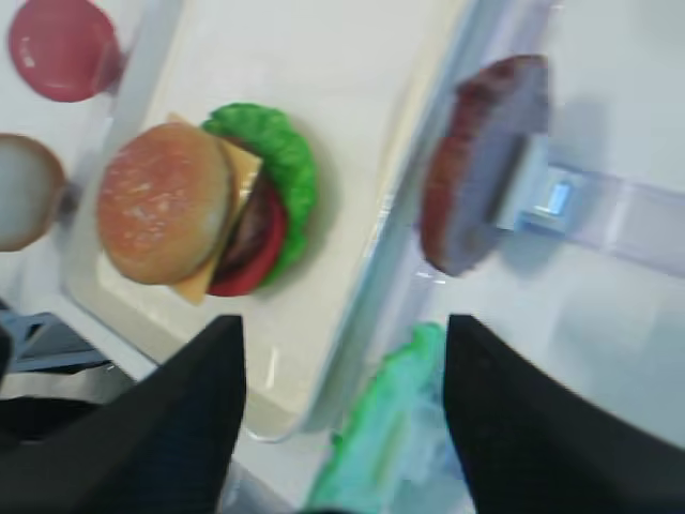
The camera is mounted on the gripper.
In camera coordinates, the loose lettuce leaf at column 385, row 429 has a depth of 215 millimeters.
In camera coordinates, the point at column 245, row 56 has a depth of 358 millimeters.
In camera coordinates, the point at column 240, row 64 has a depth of 360 millimeters.
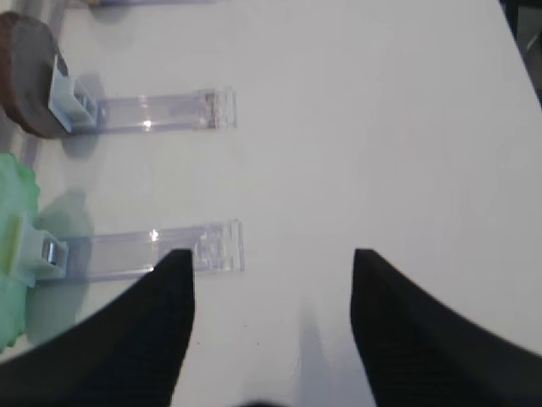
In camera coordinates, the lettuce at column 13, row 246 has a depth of 267 millimeters.
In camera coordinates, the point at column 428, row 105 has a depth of 374 millimeters.
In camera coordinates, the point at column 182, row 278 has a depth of 107 millimeters.
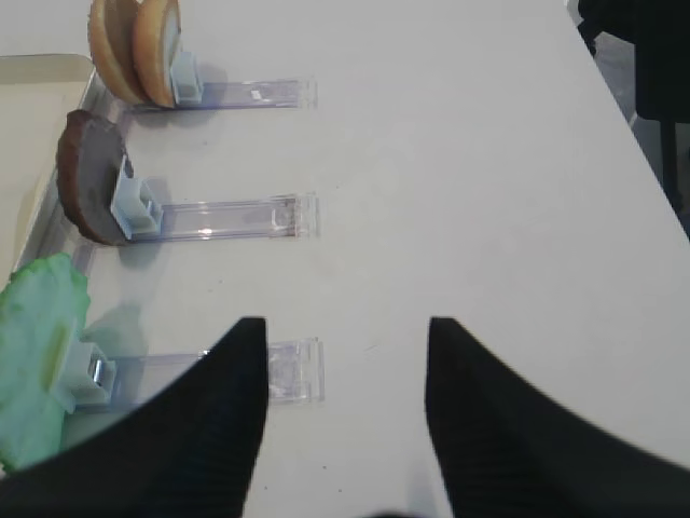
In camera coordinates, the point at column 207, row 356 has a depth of 98 millimeters.
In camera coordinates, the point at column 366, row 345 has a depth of 343 millimeters.
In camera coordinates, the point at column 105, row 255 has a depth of 387 millimeters.
